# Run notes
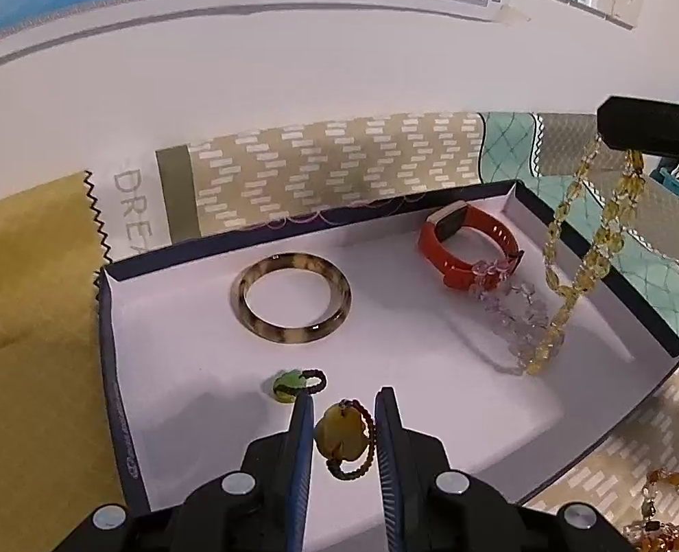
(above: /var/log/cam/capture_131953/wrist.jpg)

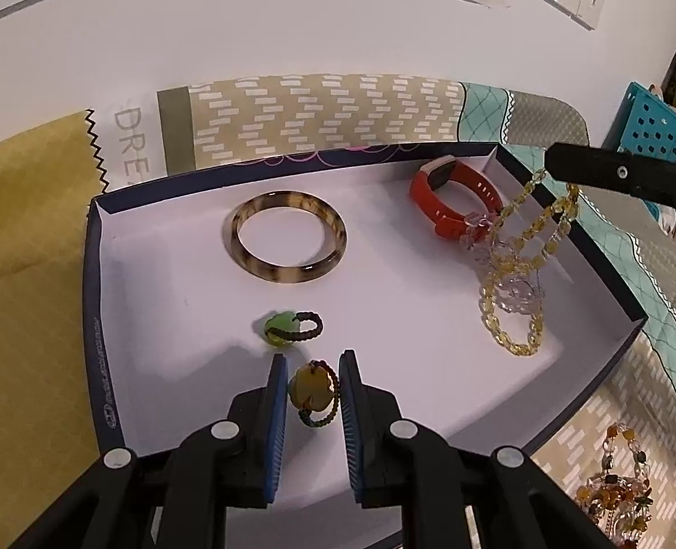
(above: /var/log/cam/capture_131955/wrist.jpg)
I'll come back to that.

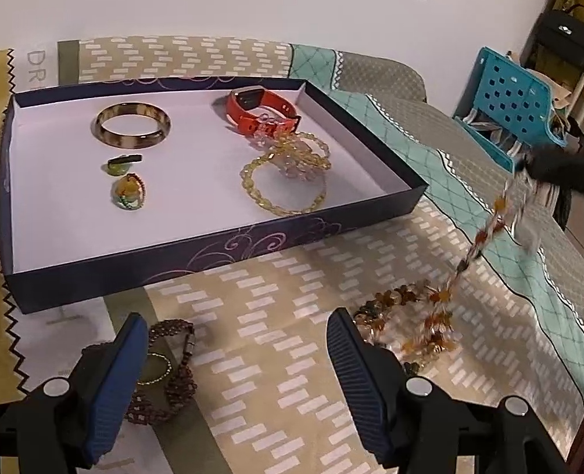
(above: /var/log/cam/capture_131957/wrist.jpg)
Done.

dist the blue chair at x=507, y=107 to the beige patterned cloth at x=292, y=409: 90.4 cm.
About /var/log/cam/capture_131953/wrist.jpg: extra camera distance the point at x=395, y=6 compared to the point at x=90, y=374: 9.2 cm.
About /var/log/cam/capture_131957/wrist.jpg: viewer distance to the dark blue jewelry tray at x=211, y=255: 18.1 cm.
